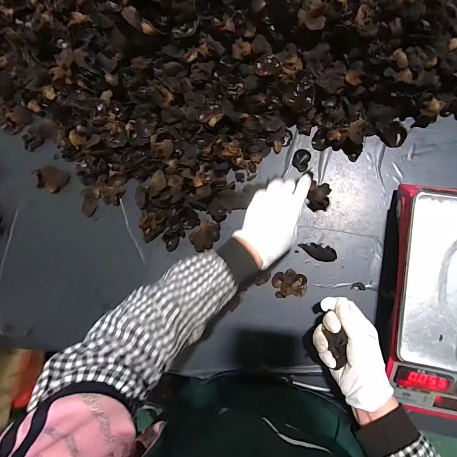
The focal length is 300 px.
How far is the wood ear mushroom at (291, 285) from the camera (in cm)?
49.8
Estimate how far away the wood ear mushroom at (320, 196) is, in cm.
50.5
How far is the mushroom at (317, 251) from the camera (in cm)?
50.3
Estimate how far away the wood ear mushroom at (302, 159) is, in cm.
52.4
